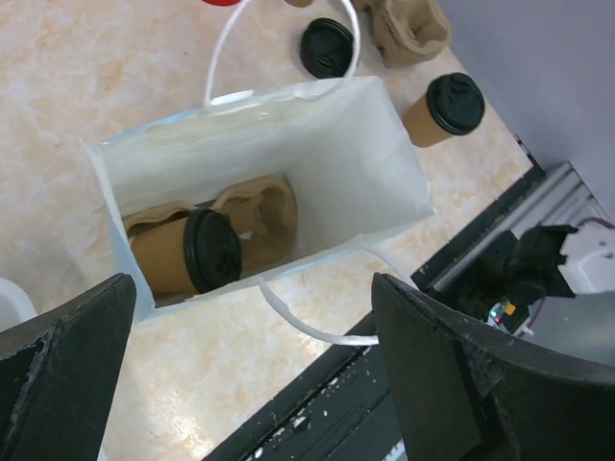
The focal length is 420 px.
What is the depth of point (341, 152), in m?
0.372
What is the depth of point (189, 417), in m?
0.469
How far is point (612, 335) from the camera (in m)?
0.669
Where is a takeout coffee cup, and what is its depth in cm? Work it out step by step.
Pixel: (444, 115)
Edge pixels: (433, 80), (451, 136)
Span in the image = √((451 - 433)² + (136 - 80)²) = 59 px
Physical span ≈ 8.0 cm
Distance = focal length × physical span / span in the image = 420 × 8.0 / 59 = 56.9 cm
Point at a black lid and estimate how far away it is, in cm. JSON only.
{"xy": [212, 249], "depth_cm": 40.0}
